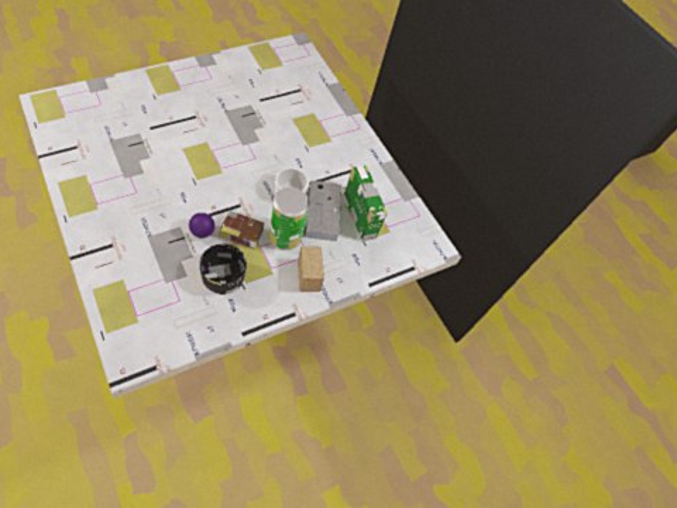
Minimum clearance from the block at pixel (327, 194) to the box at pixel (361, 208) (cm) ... 0.9
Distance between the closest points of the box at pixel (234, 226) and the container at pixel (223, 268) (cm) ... 3.4
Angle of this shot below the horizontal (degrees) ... 57
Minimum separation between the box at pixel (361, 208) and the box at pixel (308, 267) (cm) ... 10.5
